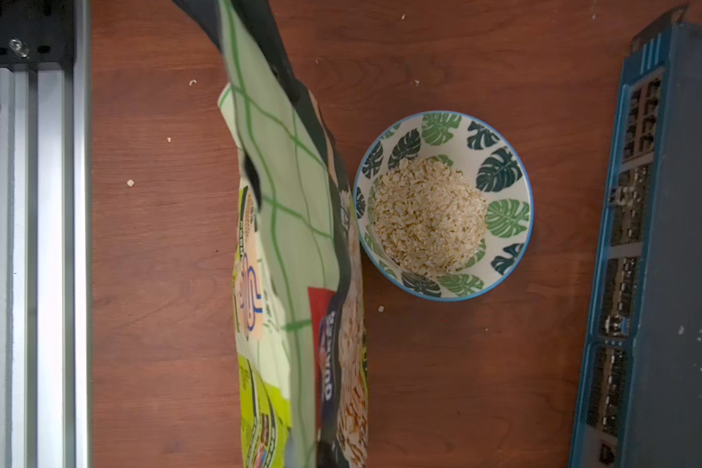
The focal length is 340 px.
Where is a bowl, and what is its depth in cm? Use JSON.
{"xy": [501, 172], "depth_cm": 24.8}
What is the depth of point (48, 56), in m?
0.279
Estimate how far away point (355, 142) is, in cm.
29.0
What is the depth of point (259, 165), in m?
0.073
